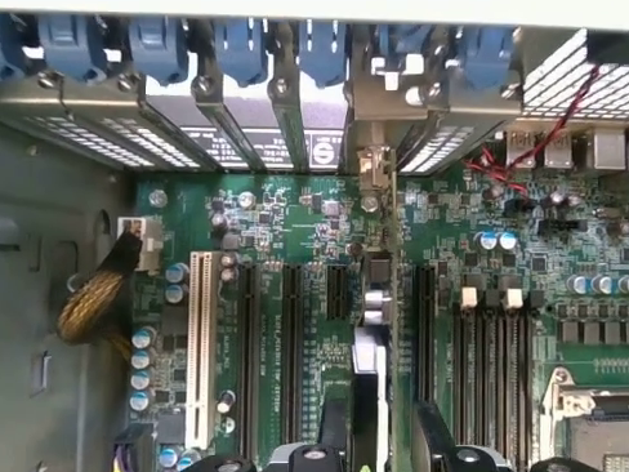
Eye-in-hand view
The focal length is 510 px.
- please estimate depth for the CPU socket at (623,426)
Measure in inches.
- 9.2 inches
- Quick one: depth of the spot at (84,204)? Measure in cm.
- 21.0 centimeters
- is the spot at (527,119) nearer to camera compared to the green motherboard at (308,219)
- yes
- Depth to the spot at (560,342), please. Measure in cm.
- 23.8 centimeters
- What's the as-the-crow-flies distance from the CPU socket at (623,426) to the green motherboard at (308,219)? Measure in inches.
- 7.1 inches
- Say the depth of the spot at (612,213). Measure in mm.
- 239 millimeters
